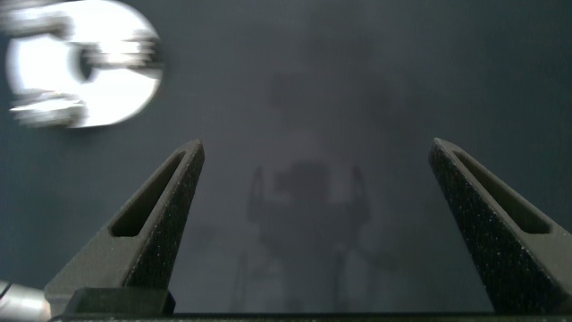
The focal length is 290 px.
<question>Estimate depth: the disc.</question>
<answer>12.6 inches</answer>
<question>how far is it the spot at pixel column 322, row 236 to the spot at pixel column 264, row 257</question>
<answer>2.8 inches</answer>
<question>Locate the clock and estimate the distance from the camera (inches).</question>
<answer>no clock in view</answer>
